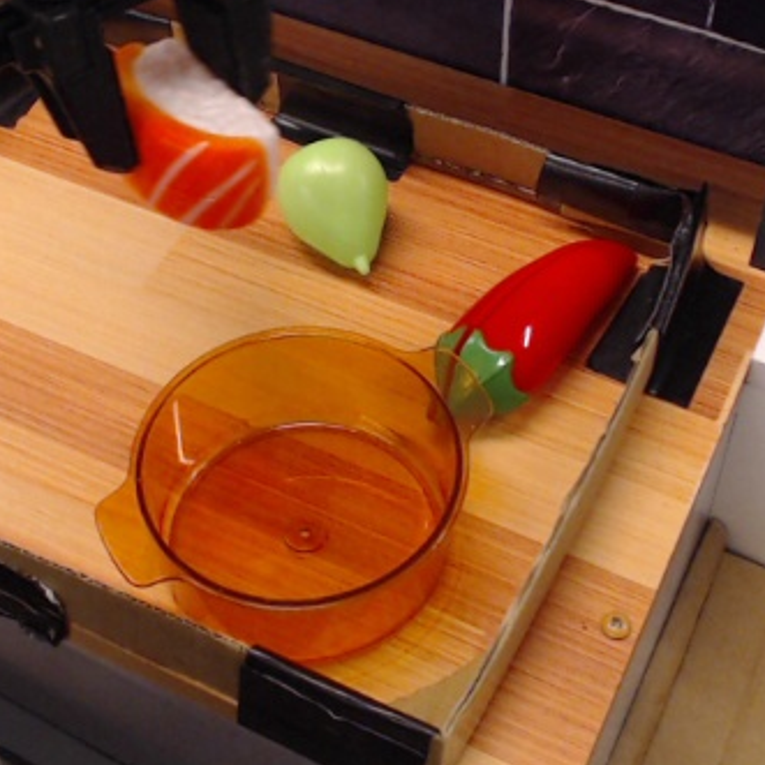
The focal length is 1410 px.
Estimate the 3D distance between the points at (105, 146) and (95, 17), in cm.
3.5
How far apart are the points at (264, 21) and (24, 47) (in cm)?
6.2
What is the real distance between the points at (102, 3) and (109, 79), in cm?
1.8
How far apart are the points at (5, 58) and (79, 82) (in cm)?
1.8
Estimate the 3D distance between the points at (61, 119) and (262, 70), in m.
0.053
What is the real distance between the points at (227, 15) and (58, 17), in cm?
4.6
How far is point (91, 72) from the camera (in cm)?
33.2
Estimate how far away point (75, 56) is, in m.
0.328
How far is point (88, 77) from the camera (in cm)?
33.2
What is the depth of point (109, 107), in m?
0.340
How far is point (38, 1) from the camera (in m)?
0.323
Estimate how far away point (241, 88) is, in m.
0.366
